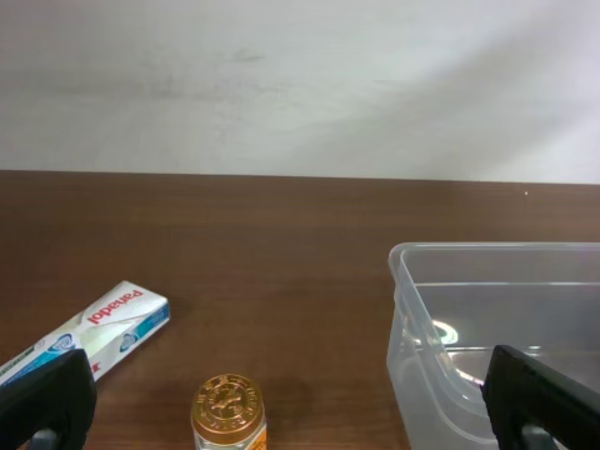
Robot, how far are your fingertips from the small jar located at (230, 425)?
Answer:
14.3 cm
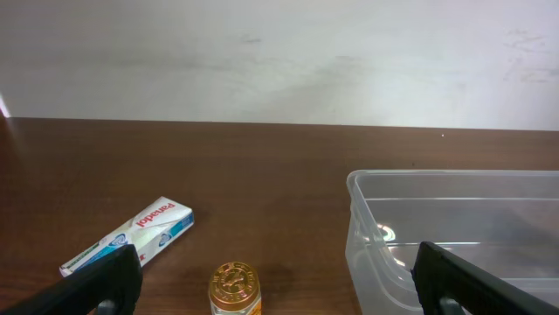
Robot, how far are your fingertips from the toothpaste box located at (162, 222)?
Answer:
25.5 cm
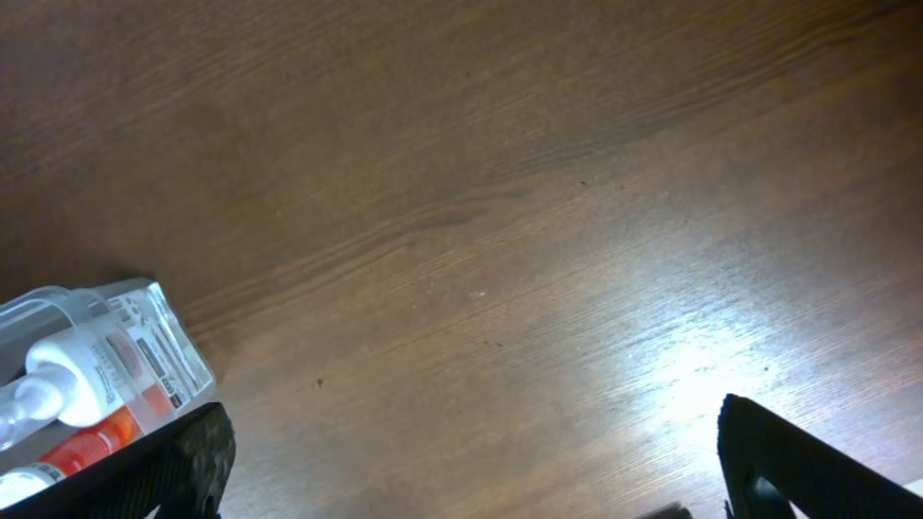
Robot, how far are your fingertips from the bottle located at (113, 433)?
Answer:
32.7 cm
